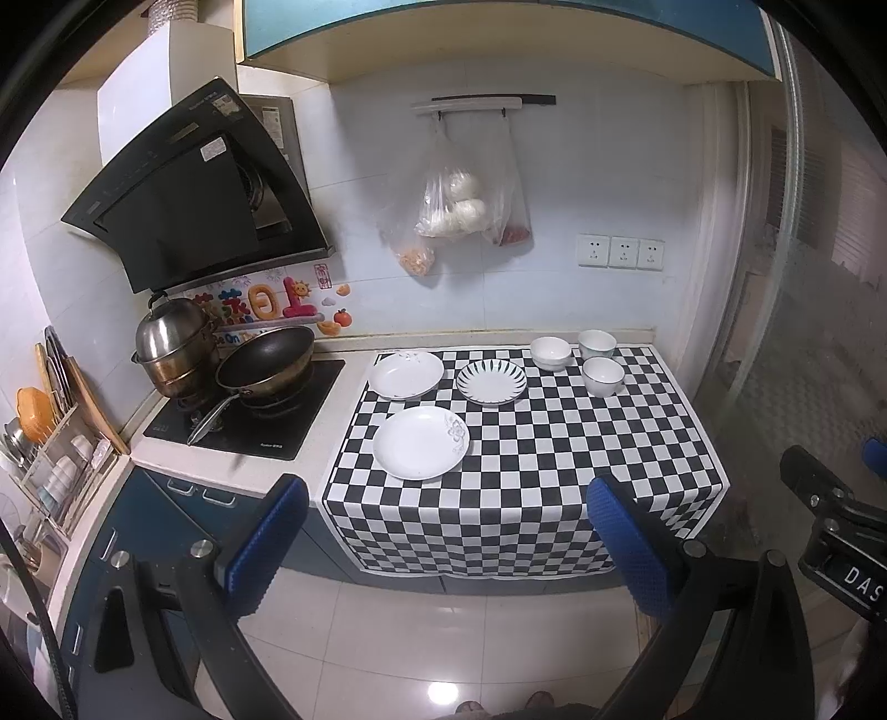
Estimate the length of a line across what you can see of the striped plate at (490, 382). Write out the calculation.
True size ≈ 19.9 cm
Opposite edges: (455, 382), (526, 382)
Apparent size = 526 − 455 = 71 px
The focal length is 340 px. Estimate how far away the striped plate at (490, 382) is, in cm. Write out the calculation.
Depth = focal length × true size ÷ apparent size = 340 × 19.9 ÷ 71 = 95.3 cm
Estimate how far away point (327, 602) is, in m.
1.168
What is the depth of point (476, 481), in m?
0.691
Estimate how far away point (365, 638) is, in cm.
104.4
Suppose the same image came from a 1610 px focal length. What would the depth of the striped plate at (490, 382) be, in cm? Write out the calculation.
Depth = focal length × true size ÷ apparent size = 1610 × 19.9 ÷ 71 = 451.3 cm
